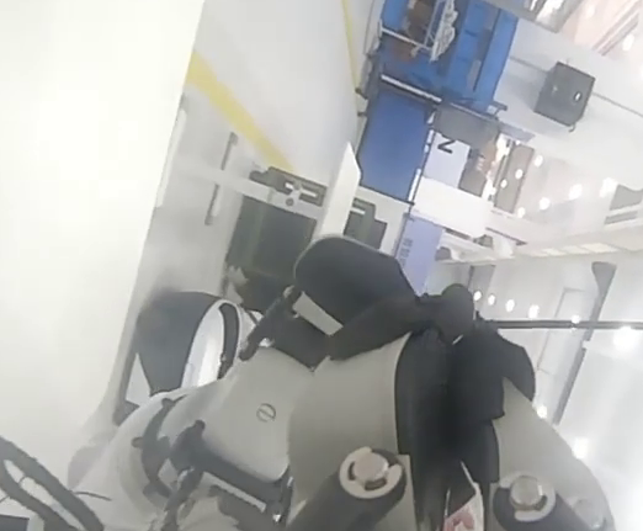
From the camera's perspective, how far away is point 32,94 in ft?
1.542

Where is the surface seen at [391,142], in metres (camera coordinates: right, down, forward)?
(0.811, -1.240, 5.979)

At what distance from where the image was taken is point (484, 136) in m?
5.785

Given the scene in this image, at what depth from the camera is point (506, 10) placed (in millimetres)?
5055

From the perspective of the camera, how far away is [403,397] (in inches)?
4.14

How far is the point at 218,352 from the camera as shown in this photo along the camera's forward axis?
2767 mm

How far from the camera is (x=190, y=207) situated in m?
2.918

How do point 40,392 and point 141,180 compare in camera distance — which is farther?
point 141,180

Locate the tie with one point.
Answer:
[639, 323]

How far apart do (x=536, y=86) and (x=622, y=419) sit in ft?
10.901

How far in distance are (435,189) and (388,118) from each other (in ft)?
2.856

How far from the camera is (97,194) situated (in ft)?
1.937

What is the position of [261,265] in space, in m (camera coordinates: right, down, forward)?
(-0.301, 0.032, 3.570)

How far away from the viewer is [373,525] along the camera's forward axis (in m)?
0.083

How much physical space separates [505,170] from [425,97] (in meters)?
1.462

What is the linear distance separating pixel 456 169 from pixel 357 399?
6.390 meters

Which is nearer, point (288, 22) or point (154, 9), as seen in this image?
point (154, 9)

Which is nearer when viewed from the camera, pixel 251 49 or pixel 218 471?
pixel 218 471
